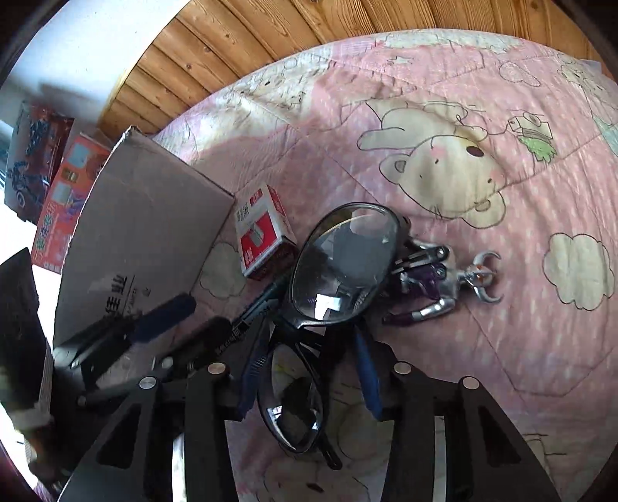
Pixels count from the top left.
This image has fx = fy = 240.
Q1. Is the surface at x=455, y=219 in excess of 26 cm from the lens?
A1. no

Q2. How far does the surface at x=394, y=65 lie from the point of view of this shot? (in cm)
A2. approx. 17.1 cm

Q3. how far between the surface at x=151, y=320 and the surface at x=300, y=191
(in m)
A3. approx. 0.143 m

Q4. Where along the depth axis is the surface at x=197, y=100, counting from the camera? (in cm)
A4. approx. 41.3 cm

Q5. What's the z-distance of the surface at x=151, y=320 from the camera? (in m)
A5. approx. 0.135 m

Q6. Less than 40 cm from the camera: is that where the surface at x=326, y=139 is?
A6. yes

